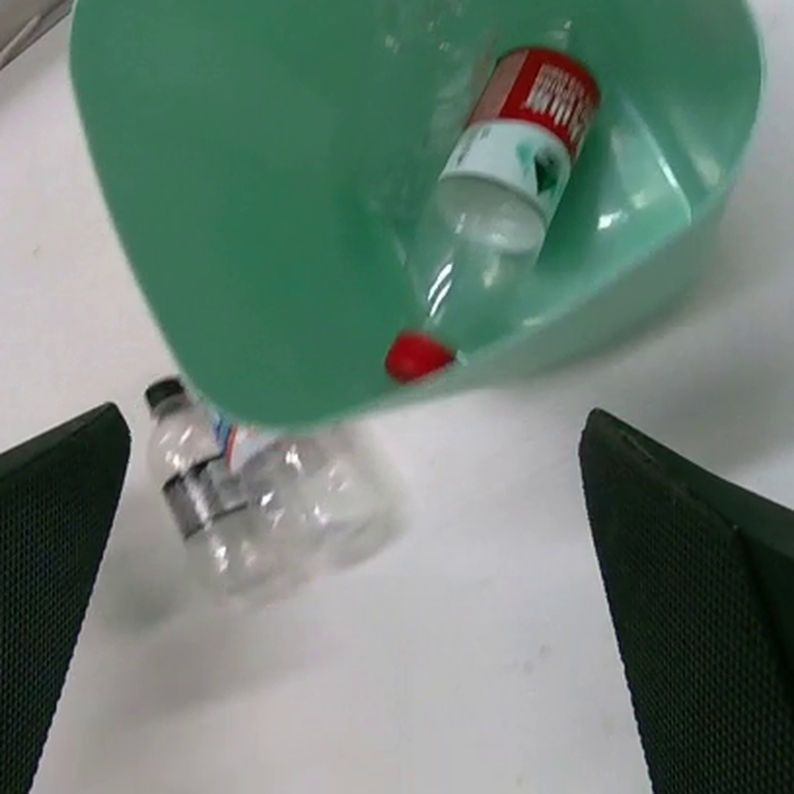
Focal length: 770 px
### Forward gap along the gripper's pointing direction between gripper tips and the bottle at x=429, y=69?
11.4 in.

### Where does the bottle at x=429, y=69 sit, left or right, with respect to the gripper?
Right.

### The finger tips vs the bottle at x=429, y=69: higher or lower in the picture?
Lower.

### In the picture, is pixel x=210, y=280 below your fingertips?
No.

